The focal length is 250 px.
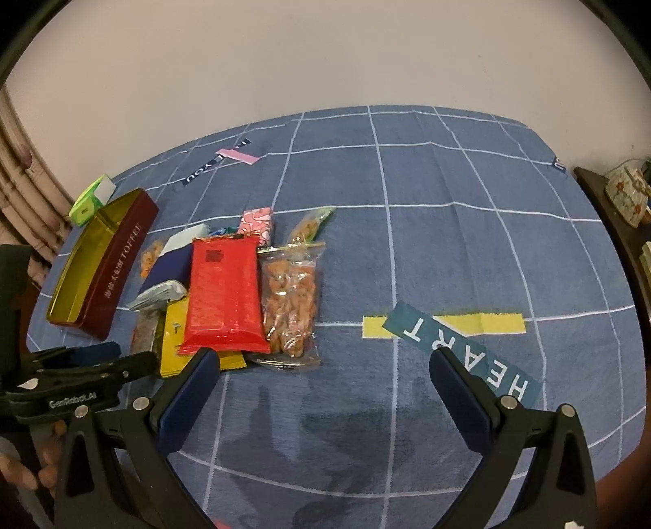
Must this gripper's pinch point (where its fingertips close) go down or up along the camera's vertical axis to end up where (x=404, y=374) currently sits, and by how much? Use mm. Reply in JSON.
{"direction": "down", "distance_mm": 31}

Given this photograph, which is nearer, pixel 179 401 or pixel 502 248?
pixel 179 401

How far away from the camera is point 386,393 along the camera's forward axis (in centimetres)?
15.4

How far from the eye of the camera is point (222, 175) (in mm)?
341

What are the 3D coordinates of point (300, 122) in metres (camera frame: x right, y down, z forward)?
(-0.042, -0.279, 0.391)

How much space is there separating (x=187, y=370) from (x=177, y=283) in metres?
0.12

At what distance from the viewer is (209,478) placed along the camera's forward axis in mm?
132

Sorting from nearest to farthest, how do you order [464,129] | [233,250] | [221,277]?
[221,277] < [233,250] < [464,129]

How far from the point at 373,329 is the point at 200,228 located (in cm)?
20.8

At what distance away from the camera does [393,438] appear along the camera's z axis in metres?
0.14

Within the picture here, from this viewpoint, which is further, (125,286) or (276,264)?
(125,286)

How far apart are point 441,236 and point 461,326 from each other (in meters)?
0.09

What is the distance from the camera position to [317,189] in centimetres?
27.7

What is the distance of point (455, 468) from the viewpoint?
0.372 ft

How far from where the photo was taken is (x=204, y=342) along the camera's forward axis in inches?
5.85

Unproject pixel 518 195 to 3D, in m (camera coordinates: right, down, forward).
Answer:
(0.234, -0.099, 0.224)

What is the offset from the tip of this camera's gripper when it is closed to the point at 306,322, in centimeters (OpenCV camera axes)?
(-1.4, -0.4, 4.8)

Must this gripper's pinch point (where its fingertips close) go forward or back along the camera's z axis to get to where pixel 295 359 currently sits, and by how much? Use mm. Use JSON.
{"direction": "forward", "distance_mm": 41}

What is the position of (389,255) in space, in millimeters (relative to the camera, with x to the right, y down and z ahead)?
(56, -19, 212)

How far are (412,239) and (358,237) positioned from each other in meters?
0.05

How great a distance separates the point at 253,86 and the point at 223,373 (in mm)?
500

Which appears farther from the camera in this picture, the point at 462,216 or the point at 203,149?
the point at 203,149

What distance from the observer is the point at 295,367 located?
17.1cm

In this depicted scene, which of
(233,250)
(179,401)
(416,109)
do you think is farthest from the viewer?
(416,109)

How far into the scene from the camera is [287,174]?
0.30 metres

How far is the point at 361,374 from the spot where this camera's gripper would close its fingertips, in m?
0.05

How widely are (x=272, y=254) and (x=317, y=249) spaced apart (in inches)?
1.52
